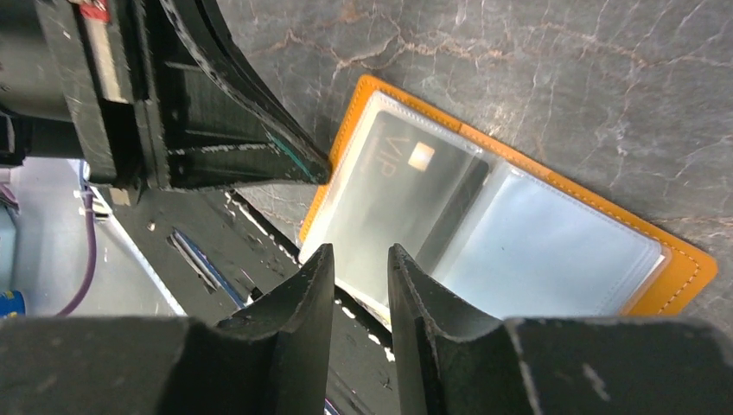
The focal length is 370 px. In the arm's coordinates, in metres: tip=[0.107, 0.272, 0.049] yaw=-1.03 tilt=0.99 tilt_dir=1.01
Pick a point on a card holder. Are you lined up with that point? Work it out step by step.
Card holder: pixel (663, 291)
Going straight down, the gripper lands at: (412, 239)
Offset right in the picture ≈ 0.099 m
Offset up in the picture ≈ -0.012 m
Picture right, in the arm's axes = (cos(yaw), sin(yaw)) = (cos(-1.03), sin(-1.03)) = (0.515, -0.857)
Picture up, in the arm's axes = (-sin(yaw), cos(yaw)) = (0.857, 0.515)
Move = offset right × picture right + offset up × picture up = 0.099 × (0.515, -0.857) + (-0.012) × (0.857, 0.515) = (0.041, -0.091) m
Target = tip + move = (0.107, 0.272) + (0.041, -0.091) = (0.148, 0.181) m
Length of the move = √(0.041² + (-0.091)²) = 0.100 m
Lined up (within 0.02 m)? 0.100 ≥ 0.02, so no
